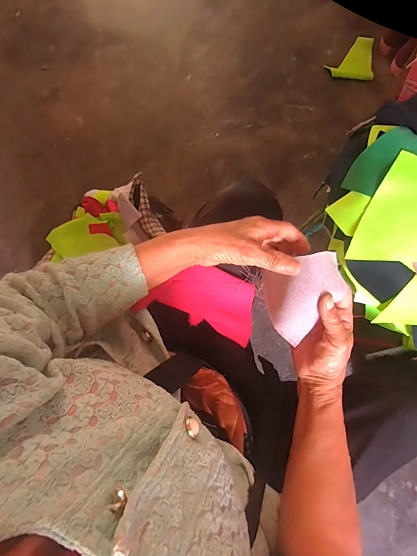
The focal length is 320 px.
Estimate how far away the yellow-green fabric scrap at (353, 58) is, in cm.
97.7
